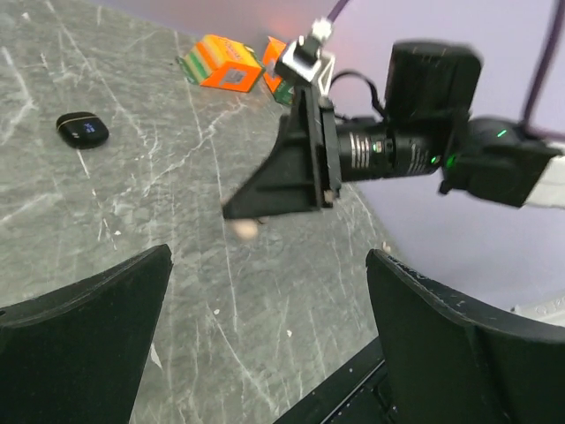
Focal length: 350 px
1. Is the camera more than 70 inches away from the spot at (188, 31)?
No
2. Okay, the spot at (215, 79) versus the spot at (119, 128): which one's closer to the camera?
The spot at (119, 128).
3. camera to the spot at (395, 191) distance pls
About 32.5 inches.
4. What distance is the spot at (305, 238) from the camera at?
Roughly 23.1 inches from the viewpoint.
